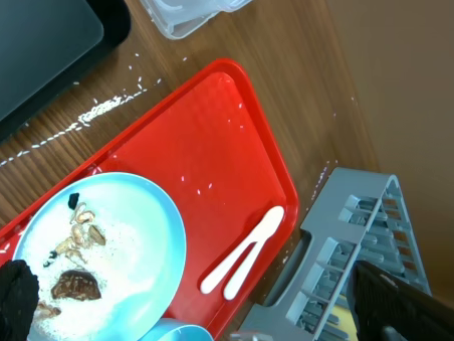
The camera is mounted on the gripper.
(1) In a vertically flipped version of this photo, is the large light blue plate @ column 117, row 192 on the left or right?
Solution: Left.
(2) If the camera were level and pointing due south, would the large light blue plate @ column 117, row 192 be toward the east or west?
Solution: East.
